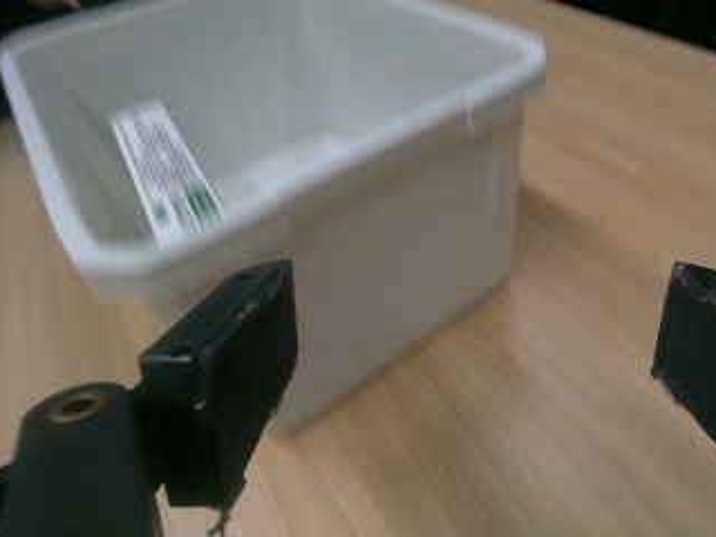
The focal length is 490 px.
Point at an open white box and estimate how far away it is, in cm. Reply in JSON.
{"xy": [403, 224], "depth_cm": 19.0}
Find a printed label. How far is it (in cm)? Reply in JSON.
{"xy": [166, 168], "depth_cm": 21.1}
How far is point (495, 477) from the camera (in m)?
0.204
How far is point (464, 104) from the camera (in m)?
0.173
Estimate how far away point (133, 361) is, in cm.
26.2
